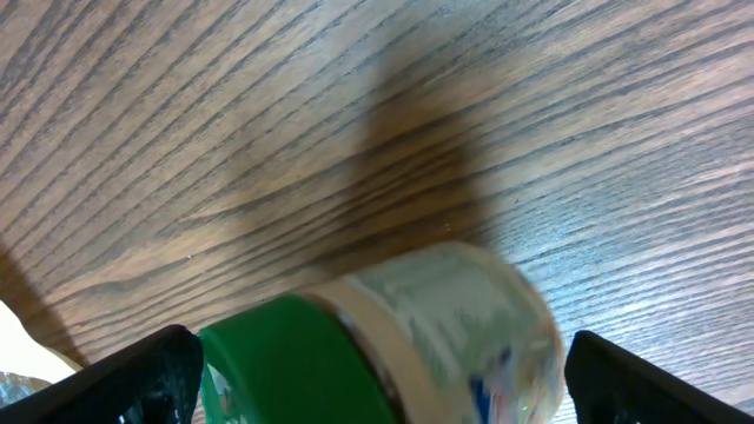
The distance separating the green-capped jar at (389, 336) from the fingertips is 8mm.
